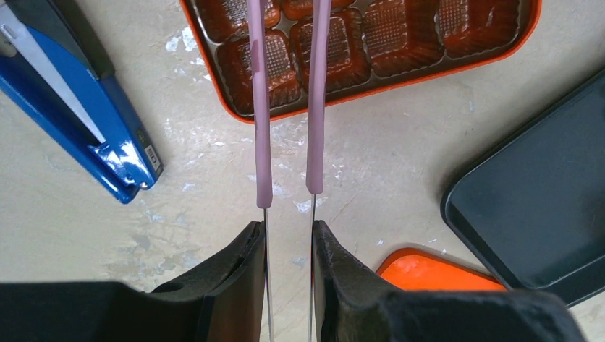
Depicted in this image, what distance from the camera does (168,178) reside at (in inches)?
10.63

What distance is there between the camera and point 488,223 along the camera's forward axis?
305 millimetres

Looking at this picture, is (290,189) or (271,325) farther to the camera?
(271,325)

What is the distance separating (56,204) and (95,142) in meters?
0.101

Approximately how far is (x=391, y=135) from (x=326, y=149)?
0.056m

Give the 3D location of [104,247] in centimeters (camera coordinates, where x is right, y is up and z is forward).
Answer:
(-19.4, -7.5, 30.3)

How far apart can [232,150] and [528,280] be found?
0.359m

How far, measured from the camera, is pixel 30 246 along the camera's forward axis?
30.0cm

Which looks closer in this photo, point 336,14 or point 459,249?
point 336,14

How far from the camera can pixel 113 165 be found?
0.761 feet

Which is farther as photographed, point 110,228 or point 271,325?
point 271,325

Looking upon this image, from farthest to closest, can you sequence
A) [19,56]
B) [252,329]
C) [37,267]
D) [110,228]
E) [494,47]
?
[37,267] > [110,228] > [19,56] > [494,47] > [252,329]

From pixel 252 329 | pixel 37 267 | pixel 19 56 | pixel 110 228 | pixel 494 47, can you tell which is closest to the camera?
pixel 252 329

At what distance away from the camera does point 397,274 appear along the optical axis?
0.330 m

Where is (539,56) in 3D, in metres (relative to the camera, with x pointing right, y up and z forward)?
(0.180, 0.087, 0.232)

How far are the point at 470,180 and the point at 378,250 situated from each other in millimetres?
111

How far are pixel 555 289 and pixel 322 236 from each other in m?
0.381

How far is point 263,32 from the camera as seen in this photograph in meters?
0.114

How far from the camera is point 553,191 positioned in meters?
0.291

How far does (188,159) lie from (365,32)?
170 mm

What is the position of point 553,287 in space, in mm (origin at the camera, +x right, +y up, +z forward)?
(289, -134, 348)

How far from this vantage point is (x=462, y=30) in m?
0.215

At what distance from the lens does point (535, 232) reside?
0.314 m
